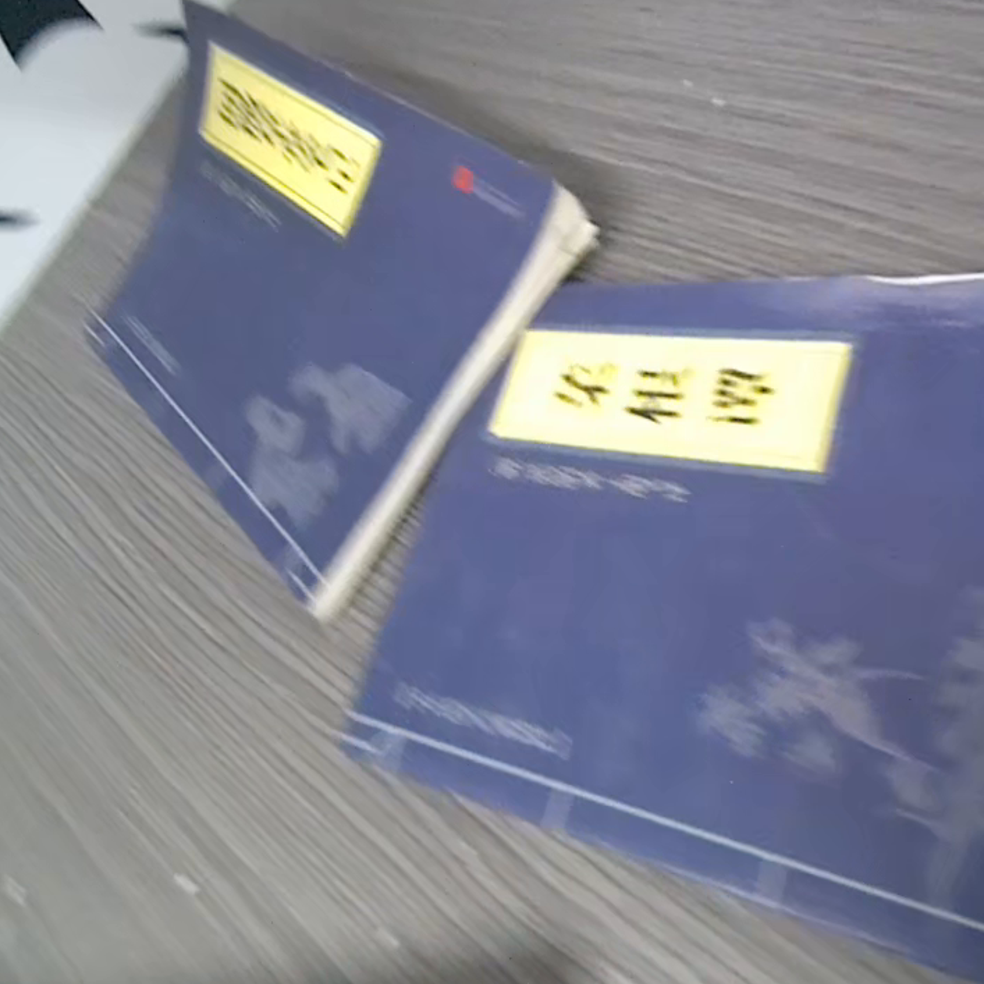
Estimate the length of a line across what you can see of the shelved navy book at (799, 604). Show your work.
Physical span ≈ 12.8 cm
Opposite edges: (759, 899), (845, 279)
Span in pixels = sqrt((845 - 759)^2 + (899 - 279)^2) = 626 px
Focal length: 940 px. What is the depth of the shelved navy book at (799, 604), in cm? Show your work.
Depth = focal length * physical span / span in pixels = 940 * 12.8 / 626 = 19.2 cm
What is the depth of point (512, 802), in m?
0.211
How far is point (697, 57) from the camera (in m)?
0.290
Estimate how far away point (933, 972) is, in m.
0.172
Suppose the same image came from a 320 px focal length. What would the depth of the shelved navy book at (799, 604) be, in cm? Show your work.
Depth = focal length * physical span / span in pixels = 320 * 12.8 / 626 = 6.5 cm
